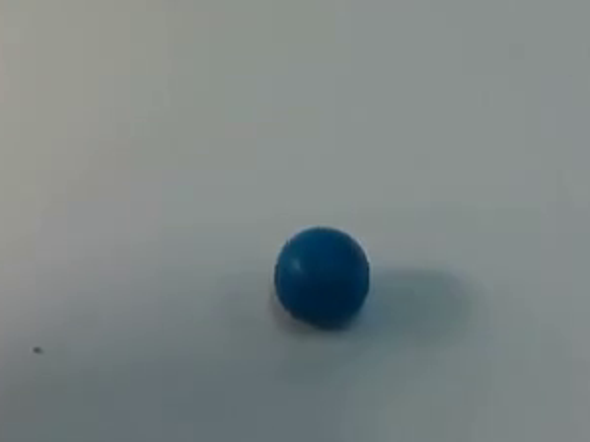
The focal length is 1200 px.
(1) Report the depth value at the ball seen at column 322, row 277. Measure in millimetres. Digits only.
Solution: 513
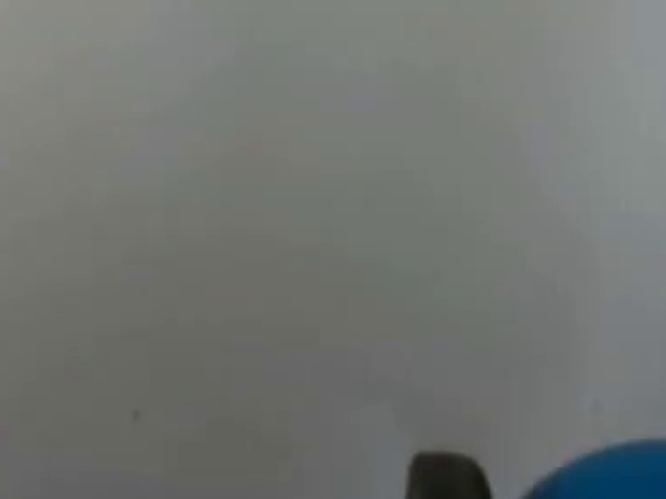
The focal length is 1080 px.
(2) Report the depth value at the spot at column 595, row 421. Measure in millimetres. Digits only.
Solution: 158
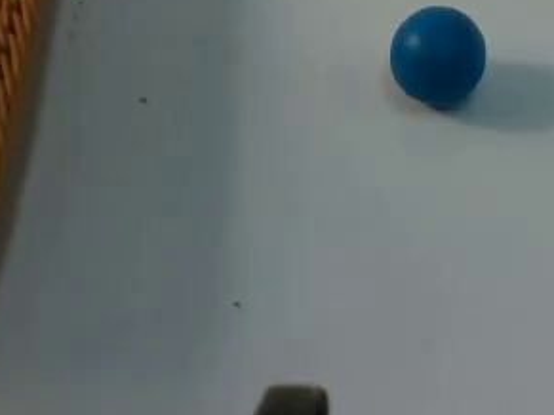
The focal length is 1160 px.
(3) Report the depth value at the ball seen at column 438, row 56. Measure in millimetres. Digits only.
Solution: 486
